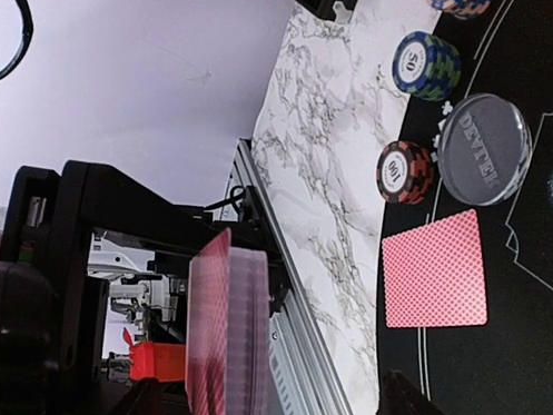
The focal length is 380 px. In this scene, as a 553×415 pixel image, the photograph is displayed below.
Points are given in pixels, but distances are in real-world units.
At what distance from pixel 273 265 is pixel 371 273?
0.603ft

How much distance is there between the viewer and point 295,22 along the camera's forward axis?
0.458 metres

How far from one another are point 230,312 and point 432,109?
193mm

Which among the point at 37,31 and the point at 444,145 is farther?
the point at 37,31

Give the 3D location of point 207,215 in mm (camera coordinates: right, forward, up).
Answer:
(-83, 459, -9)

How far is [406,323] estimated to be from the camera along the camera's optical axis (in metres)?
0.235

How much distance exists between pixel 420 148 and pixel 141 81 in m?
0.474

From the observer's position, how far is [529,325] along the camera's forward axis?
0.496 ft

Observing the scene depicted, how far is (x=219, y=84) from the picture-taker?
23.21 inches

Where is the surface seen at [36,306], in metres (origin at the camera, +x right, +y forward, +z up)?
(-0.033, 0.045, -0.014)

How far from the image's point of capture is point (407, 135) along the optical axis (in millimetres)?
250

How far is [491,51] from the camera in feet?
0.592

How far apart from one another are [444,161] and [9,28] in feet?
1.971

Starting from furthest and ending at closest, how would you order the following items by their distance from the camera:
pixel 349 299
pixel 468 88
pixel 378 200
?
pixel 349 299
pixel 378 200
pixel 468 88

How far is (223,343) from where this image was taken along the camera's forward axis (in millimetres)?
97

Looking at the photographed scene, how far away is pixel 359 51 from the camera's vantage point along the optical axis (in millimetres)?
316

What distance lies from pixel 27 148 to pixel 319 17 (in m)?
0.546

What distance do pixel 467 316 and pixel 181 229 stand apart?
158mm

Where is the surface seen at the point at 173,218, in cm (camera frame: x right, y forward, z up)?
(-3.6, 13.0, -0.4)

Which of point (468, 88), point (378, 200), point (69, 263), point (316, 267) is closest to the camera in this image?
point (69, 263)

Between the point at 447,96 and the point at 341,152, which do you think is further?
the point at 341,152

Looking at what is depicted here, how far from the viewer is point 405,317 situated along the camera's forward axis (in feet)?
0.780

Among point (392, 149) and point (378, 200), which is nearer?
point (392, 149)
